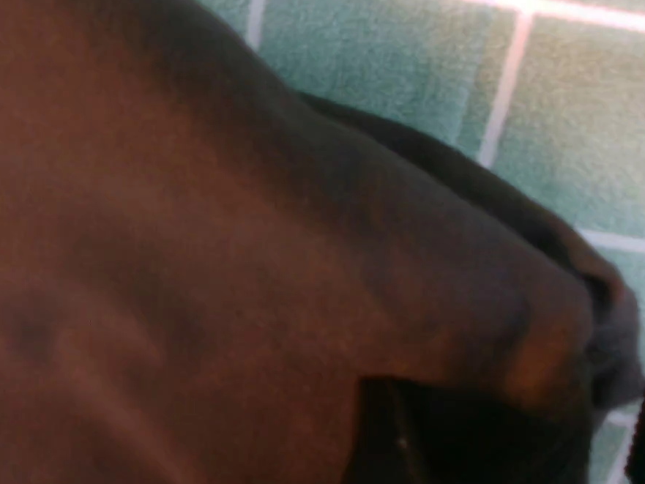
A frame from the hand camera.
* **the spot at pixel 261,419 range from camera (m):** 0.127
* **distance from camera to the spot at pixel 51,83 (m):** 0.111
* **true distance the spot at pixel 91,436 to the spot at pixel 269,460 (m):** 0.038
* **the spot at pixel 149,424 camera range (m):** 0.129
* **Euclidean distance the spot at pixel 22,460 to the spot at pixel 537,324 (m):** 0.107
